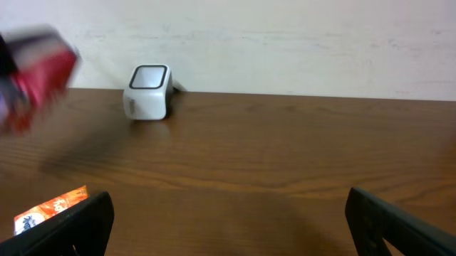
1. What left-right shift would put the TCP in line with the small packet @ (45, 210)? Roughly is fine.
Approximately 21 centimetres to the left.
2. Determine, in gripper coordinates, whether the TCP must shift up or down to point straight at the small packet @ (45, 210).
Move the gripper down.
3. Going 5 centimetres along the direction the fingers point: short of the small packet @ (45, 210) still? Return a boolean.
True
